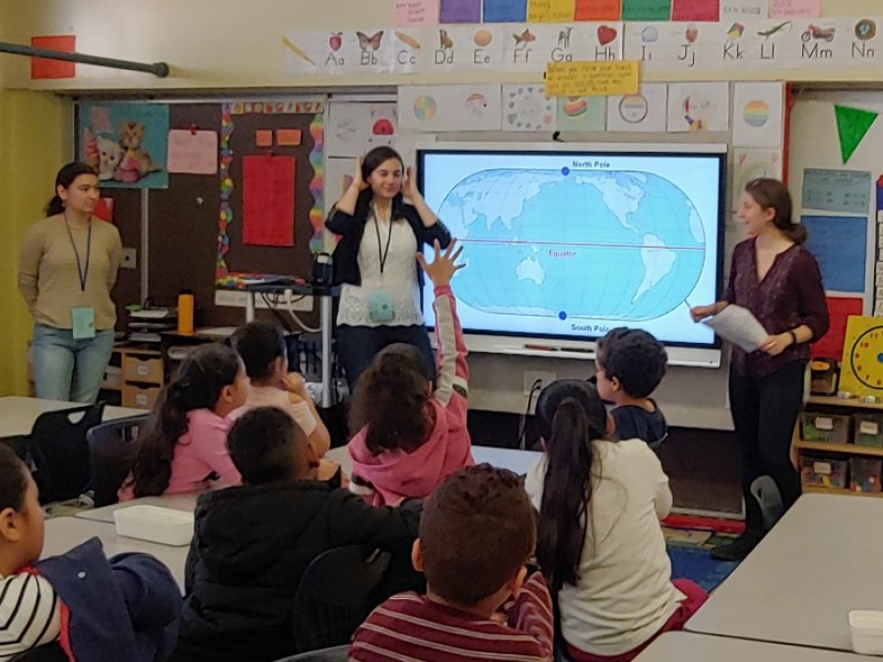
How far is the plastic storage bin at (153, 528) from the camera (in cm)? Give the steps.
Edge pixels: (113, 517), (193, 531)
Physical size: about 17.5 cm
Apparent size = sqrt((193 - 113)^2 + (531 - 517)^2) = 81 px
Focal length: about 1250 px
Depth = focal length * physical size / apparent size = 1250 * 17.5 / 81 = 270.1 cm
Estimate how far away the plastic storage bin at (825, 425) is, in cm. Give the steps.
Edge pixels: (799, 424), (851, 430)
Physical size: about 21.3 cm
Apparent size = sqrt((851 - 799)^2 + (430 - 424)^2) = 52 px
Depth = focal length * physical size / apparent size = 1250 * 21.3 / 52 = 512.0 cm
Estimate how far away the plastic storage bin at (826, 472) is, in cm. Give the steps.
Edge pixels: (799, 468), (848, 472)
Physical size: about 20.3 cm
Apparent size = sqrt((848 - 799)^2 + (472 - 468)^2) = 49 px
Depth = focal length * physical size / apparent size = 1250 * 20.3 / 49 = 517.9 cm
